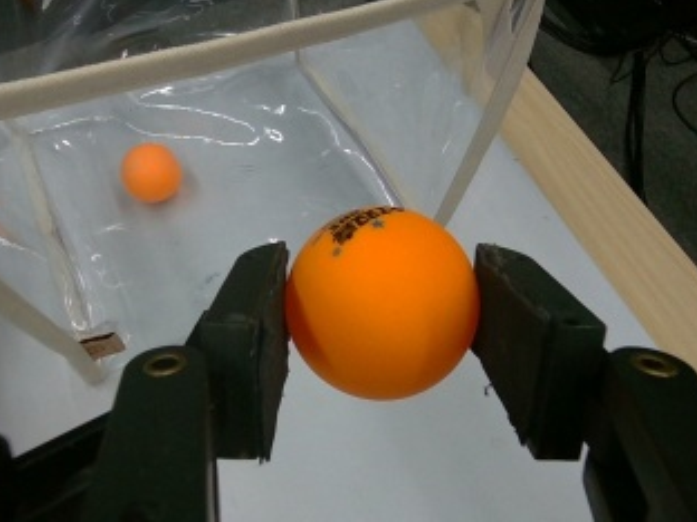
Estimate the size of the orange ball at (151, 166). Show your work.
True span ~ 3.9 cm
Opposite edges: (151, 143), (151, 201)
Span in the image = 201 - 143 = 58 px
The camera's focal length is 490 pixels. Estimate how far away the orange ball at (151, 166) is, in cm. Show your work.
Distance = focal length * true span / span in the image = 490 * 3.9 / 58 = 32.9 cm
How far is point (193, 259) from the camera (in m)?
0.334
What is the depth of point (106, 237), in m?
0.335
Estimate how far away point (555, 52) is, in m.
1.399
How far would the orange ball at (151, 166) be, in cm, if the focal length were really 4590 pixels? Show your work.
Distance = focal length * true span / span in the image = 4590 * 3.9 / 58 = 308.6 cm
